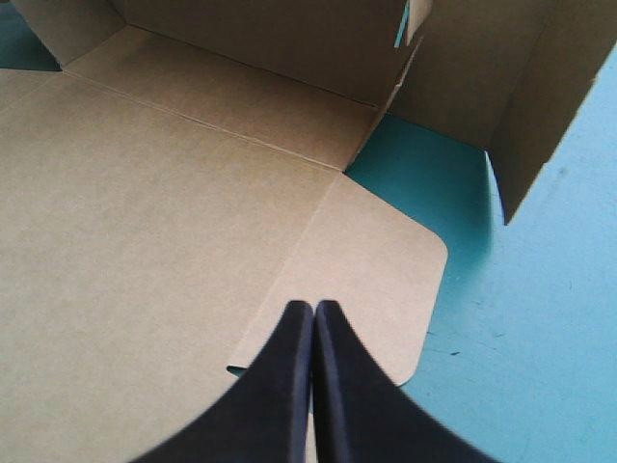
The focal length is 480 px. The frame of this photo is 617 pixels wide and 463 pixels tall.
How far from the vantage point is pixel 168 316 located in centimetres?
27.3

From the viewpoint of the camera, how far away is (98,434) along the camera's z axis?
0.230 meters

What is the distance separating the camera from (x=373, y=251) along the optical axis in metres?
0.322

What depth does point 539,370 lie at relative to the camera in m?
0.278

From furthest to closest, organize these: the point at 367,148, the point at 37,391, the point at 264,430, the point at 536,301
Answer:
the point at 367,148, the point at 536,301, the point at 37,391, the point at 264,430

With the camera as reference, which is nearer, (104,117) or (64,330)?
(64,330)

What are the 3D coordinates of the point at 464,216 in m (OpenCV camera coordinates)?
(0.117, 0.006, 0.355)

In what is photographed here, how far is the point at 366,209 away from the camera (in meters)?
0.346

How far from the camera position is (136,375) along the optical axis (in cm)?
25.0

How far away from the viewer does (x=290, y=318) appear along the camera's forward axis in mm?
106

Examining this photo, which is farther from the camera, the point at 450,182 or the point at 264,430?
the point at 450,182

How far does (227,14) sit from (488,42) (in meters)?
0.216

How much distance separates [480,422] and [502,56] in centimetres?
23.5

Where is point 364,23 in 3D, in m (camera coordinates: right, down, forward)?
(0.043, -0.138, 0.357)

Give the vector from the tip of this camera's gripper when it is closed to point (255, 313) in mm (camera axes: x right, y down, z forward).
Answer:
(-32, 29, 159)

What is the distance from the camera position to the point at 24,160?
0.339 meters

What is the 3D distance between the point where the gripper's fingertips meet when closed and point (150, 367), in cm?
16.4

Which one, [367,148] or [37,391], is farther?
[367,148]

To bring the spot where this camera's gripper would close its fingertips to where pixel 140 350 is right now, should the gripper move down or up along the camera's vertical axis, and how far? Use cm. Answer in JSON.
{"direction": "down", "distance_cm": 4.4}

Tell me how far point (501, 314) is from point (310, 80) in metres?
0.252

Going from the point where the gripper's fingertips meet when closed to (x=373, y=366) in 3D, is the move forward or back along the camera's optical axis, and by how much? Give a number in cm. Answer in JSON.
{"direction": "back", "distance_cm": 3.4}

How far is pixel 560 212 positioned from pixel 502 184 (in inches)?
2.07

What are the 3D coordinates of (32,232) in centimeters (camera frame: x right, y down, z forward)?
(-17.2, 1.5, 30.0)

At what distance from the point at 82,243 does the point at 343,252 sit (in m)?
0.166

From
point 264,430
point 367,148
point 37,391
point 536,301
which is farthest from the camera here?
point 367,148

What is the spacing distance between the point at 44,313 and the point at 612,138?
1.558 feet

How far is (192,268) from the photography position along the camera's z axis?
11.67 inches
